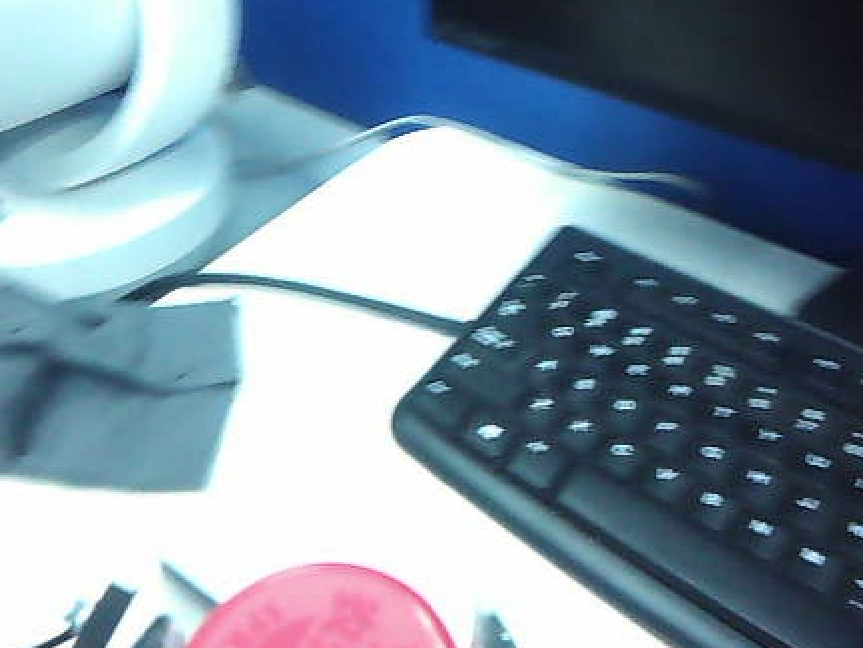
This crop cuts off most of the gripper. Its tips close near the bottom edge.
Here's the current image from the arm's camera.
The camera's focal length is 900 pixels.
Q1. Where is the white desk fan located at (0, 16) left-right relative to the gripper fingers, and how far? No need to be exact.
A1. left: 0.19 metres

Q2. Tell me whether the jaws would still fall short of the white desk fan located at (0, 16) once pushed 0.5 metres along their axis. True or false?
A2. false

